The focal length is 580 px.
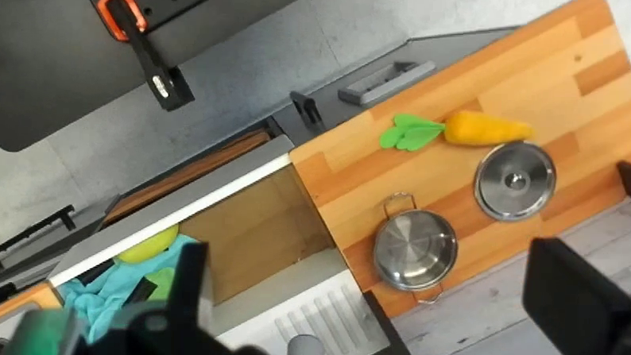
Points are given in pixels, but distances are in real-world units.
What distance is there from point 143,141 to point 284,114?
366 mm

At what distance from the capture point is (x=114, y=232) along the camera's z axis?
749mm

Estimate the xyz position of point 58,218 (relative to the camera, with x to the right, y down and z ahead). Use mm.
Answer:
(-477, 77, 1048)

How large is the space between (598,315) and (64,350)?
111 mm

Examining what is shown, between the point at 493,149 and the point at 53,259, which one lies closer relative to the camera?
the point at 493,149

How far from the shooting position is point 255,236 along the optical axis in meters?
0.792

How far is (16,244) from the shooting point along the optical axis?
3.646ft

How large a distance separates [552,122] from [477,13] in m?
0.629

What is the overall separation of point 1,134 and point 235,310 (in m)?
0.378

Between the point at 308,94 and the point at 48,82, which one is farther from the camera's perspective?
the point at 308,94

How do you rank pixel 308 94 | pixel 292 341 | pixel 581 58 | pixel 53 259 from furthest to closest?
pixel 308 94 > pixel 53 259 > pixel 292 341 > pixel 581 58

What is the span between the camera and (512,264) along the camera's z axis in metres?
0.703

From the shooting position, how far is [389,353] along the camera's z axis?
0.719 m

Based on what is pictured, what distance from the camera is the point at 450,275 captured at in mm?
709

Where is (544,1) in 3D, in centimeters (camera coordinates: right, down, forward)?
(47.1, -36.2, 125.9)

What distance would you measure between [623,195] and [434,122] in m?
0.248

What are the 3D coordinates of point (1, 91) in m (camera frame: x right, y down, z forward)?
(-0.272, -0.075, 0.491)

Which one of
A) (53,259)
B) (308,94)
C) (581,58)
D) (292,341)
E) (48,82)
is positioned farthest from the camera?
(308,94)

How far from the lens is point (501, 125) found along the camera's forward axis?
65.1cm

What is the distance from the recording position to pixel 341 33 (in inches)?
47.44

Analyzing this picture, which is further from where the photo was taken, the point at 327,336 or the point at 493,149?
the point at 327,336

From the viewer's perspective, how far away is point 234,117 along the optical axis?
1.213m

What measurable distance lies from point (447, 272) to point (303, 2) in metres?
0.696
